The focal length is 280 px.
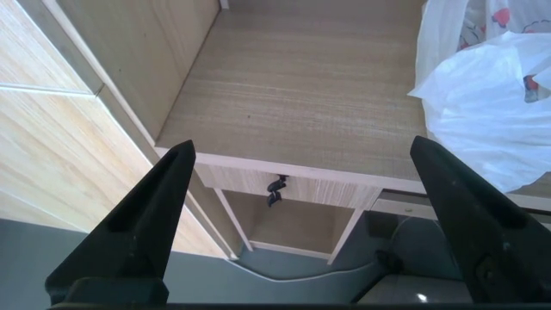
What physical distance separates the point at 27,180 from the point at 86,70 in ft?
1.296

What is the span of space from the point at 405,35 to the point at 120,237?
1.735 feet

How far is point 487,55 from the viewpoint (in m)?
0.249

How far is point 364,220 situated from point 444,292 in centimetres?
32.4

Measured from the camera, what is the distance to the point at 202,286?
3.073ft

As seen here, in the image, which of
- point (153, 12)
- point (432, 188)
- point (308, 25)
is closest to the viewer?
point (432, 188)

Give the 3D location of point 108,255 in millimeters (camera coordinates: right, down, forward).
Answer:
(-44, 25, 74)

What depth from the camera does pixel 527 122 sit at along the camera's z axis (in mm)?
269

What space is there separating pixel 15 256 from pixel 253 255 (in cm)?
85.8

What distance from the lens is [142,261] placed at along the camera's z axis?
82 mm

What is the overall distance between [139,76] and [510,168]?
426mm

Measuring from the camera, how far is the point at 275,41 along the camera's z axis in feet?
1.546

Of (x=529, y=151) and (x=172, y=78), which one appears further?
(x=172, y=78)

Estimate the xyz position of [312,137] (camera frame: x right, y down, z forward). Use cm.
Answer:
(5.0, -2.9, 37.3)

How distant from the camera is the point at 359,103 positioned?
15.77 inches

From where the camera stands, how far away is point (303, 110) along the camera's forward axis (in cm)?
39.7

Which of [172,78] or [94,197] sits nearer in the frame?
[172,78]

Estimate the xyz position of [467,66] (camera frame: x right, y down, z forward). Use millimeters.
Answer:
(179, -86, 260)

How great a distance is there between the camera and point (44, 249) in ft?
3.313

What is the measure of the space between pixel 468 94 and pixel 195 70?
368 millimetres

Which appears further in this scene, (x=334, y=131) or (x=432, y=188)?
(x=334, y=131)

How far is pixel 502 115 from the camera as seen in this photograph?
0.270 metres

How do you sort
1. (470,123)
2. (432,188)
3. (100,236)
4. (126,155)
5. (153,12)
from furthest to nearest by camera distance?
(126,155)
(153,12)
(470,123)
(432,188)
(100,236)
